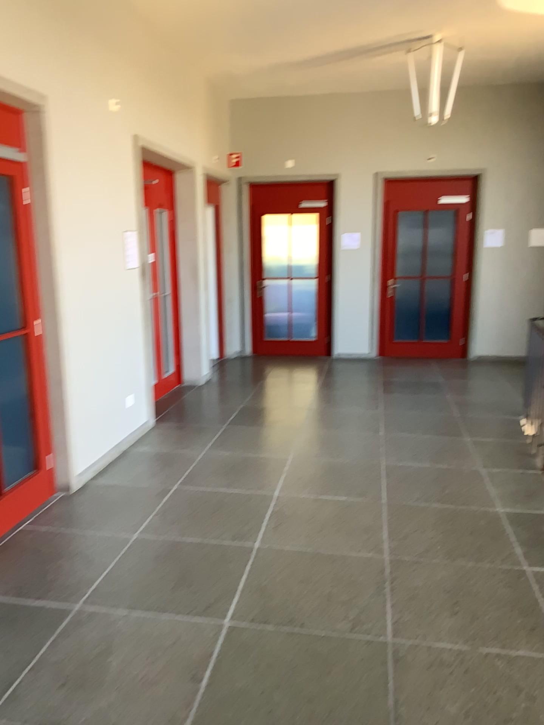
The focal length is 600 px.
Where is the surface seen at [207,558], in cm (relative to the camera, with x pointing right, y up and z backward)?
(-33, -104, -309)

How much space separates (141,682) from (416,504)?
6.67 ft

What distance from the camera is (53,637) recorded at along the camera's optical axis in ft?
8.13

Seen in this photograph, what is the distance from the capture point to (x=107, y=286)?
4473mm

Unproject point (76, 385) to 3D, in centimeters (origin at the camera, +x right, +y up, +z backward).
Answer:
(-127, -20, -394)

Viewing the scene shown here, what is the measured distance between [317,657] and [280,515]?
1227mm

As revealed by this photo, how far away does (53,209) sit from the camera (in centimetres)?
364

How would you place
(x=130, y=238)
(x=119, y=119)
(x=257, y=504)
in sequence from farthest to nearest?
(x=130, y=238), (x=119, y=119), (x=257, y=504)

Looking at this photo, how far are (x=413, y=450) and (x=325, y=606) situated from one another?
213 cm

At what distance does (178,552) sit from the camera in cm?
315

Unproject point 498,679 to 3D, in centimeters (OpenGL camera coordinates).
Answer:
(85, -122, -225)

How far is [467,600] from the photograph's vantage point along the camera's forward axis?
8.96 feet

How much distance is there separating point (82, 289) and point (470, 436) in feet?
10.5

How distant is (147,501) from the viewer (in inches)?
148

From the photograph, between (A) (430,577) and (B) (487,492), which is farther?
(B) (487,492)

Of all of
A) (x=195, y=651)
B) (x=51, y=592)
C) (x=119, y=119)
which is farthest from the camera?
(x=119, y=119)

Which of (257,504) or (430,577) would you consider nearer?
(430,577)

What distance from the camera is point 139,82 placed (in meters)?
4.93

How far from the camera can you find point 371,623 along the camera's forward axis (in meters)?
2.56

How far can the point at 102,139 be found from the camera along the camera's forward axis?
169 inches

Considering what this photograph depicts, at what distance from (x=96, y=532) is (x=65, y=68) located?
285 cm

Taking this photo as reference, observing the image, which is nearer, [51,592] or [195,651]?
[195,651]

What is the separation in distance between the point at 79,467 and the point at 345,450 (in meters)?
1.95
